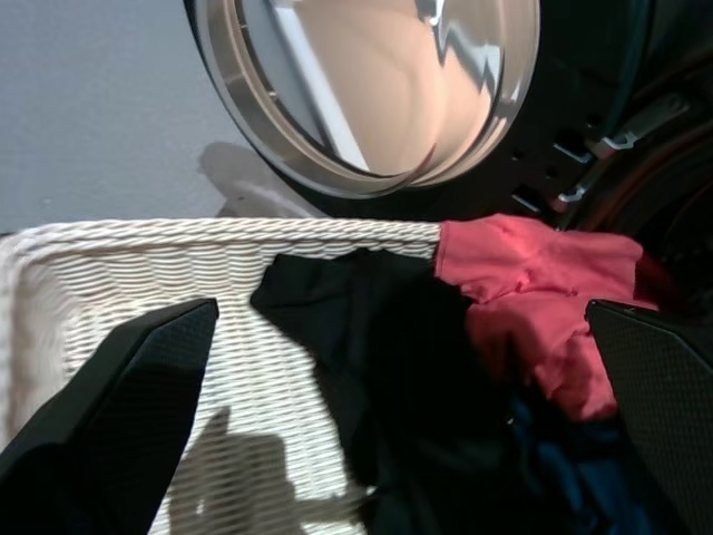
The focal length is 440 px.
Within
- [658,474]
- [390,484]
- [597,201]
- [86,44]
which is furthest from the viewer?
[86,44]

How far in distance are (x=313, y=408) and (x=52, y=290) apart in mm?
183

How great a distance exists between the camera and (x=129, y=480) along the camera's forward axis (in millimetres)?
72

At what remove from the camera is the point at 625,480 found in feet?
0.941

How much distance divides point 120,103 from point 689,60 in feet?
2.771

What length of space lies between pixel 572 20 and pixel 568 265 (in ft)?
0.587

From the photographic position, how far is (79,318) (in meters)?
0.287

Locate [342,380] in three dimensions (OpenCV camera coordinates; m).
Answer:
(-0.010, 0.077, 0.306)

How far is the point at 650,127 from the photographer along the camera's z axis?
33.8 centimetres

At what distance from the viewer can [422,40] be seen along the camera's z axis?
1.014 ft

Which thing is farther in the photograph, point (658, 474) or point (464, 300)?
point (464, 300)

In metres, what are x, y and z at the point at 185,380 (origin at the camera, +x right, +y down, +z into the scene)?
(-0.036, 0.023, 0.091)

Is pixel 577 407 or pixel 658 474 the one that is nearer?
pixel 658 474

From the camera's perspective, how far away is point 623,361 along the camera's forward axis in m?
0.098

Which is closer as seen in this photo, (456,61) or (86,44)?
(456,61)

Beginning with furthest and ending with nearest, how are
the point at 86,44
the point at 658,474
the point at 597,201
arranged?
the point at 86,44 → the point at 597,201 → the point at 658,474

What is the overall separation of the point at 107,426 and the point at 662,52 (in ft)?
1.272

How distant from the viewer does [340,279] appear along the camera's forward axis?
329 millimetres

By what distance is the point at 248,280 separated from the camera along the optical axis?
33.5cm

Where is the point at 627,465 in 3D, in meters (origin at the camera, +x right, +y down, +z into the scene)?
(0.181, 0.131, 0.291)

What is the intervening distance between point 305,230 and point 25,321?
7.01 inches

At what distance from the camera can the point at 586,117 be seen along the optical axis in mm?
332

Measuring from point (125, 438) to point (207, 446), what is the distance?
0.227 meters
